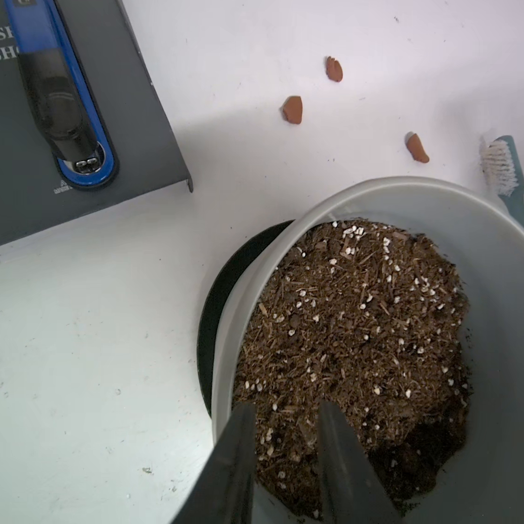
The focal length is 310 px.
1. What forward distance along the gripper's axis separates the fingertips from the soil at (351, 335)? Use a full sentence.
Depth-wise, along the approach, the soil at (351, 335) lies in front of the fingers by 9.0 centimetres.
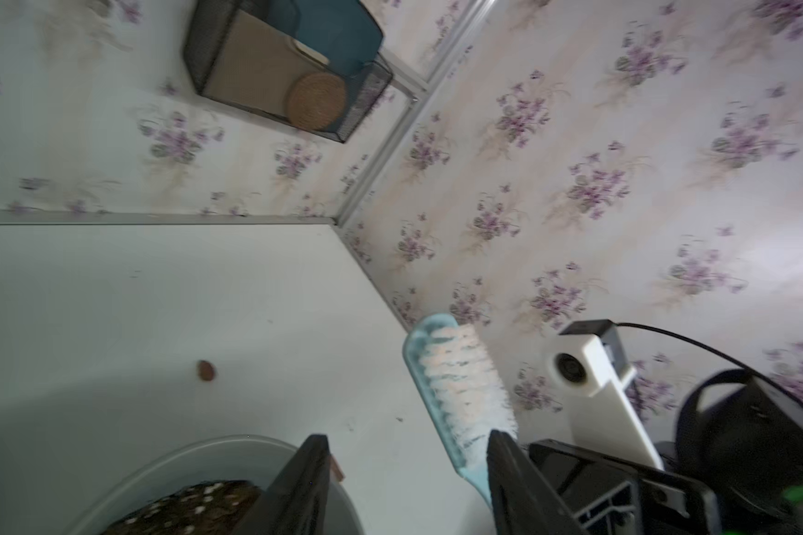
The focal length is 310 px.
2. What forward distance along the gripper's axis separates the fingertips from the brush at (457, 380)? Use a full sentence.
Depth-wise, along the approach, the brush at (457, 380) lies in front of the fingers by 4.0 centimetres.
